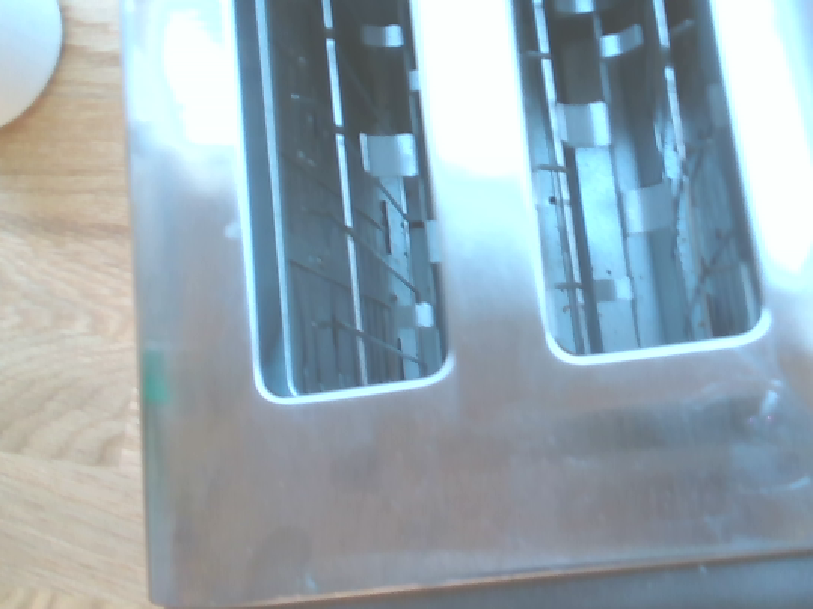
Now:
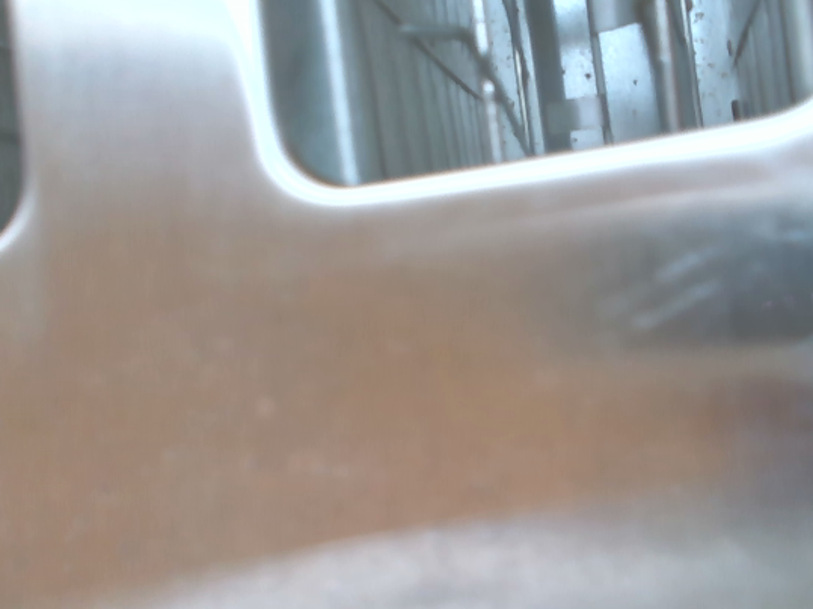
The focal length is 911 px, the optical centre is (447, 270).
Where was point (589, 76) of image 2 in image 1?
[610, 272]
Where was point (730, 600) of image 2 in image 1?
[731, 510]
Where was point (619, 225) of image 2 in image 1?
[686, 373]
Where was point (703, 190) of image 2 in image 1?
[716, 361]
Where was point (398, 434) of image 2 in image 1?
[604, 451]
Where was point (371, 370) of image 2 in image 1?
[593, 426]
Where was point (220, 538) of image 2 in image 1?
[532, 493]
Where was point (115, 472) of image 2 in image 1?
[488, 467]
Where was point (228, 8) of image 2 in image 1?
[535, 289]
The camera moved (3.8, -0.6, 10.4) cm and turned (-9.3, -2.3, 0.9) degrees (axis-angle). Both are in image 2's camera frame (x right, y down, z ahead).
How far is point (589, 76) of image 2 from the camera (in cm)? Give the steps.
In image 1: (610, 272)
Lens distortion: small
Without the rotation = (610, 272) rotated by (9.3, 2.3, -0.9) degrees = (649, 119)
Disparity in x = 649 − 589 = 60 px
Pixels from centre = 649 − 447 = 202 px
Depth = (focal length × move right − pixels from centre × move ahead) ÷ disparity = (911 × 3.8 − 202 × 10.4) ÷ 60 = (3461.8 − 2100.8) ÷ 60 = 1361 ÷ 60 = 22.7 cm
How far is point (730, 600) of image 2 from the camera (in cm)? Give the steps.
In image 1: (731, 510)
Lens distortion: small
Without the rotation = (731, 510) rotated by (9.3, 2.3, -0.9) degrees = (766, 355)
Disparity in y = 355 − 600 = -245 px
Pixels from centre = 355 − 270 = 85 px
Depth = (focal length × move down − pixels from centre × move ahead) ÷ disparity = (911 × (-0.6) − 85 × 10.4) ÷ (-245) = (-546.6 − 884) ÷ (-245) = -1430.6 ÷ (-245) = 5.8 cm
